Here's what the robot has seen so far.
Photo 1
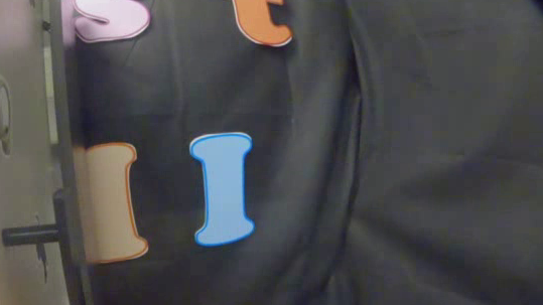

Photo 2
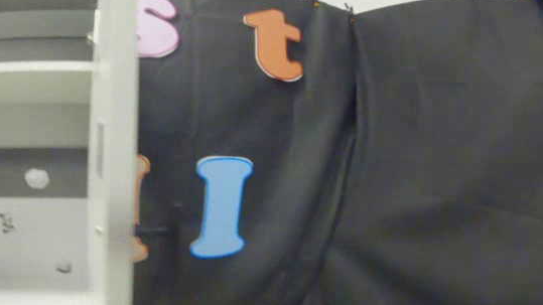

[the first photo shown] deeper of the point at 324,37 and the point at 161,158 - The point at 324,37.
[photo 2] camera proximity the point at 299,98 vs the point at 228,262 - The point at 228,262.
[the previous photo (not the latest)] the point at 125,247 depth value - 19.9 inches.
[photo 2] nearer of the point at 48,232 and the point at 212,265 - The point at 48,232.
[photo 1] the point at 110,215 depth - 19.4 inches.
